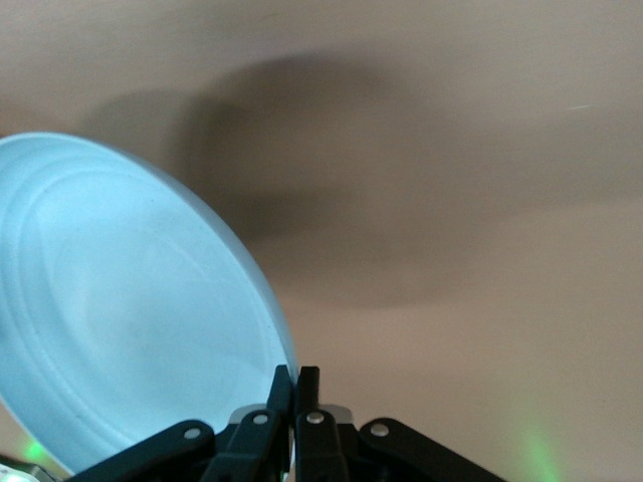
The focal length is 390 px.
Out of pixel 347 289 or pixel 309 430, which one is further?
pixel 347 289

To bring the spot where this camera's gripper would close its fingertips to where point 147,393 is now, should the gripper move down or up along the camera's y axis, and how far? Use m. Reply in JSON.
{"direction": "down", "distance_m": 0.024}

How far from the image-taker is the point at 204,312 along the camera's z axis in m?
0.185

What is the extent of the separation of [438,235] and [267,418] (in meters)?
0.195

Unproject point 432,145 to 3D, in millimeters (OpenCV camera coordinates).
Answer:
(66, -59, 237)

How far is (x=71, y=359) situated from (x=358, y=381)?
0.843 ft

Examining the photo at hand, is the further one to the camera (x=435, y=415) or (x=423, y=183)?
(x=435, y=415)

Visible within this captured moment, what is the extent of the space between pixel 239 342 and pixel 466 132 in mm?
173

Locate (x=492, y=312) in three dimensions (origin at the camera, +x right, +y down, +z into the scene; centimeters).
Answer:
(13.5, 5.6, 31.0)

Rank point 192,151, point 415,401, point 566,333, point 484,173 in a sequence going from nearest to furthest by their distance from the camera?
point 484,173 < point 192,151 < point 566,333 < point 415,401

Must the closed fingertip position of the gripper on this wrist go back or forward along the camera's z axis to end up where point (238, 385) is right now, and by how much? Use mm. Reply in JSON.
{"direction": "forward", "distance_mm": 28}

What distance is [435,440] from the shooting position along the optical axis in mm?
428

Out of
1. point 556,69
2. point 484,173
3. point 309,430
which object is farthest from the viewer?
point 484,173

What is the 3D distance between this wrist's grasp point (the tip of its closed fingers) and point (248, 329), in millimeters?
34

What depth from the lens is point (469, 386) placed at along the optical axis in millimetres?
370

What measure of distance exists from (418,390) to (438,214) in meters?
0.207

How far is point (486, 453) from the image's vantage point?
0.435 meters

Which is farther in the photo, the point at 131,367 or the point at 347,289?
the point at 347,289

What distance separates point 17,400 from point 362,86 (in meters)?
0.254

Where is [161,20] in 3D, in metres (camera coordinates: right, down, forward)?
(-0.092, -0.125, 0.217)

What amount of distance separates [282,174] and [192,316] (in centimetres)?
11.7

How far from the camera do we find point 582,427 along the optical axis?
380mm

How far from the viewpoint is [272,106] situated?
0.776ft

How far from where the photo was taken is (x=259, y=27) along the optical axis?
0.695 feet

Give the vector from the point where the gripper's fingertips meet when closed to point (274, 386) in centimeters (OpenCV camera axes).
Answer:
(-0.7, -0.8, -2.3)

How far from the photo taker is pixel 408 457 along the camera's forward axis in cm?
9.6

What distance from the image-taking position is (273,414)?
11.9cm
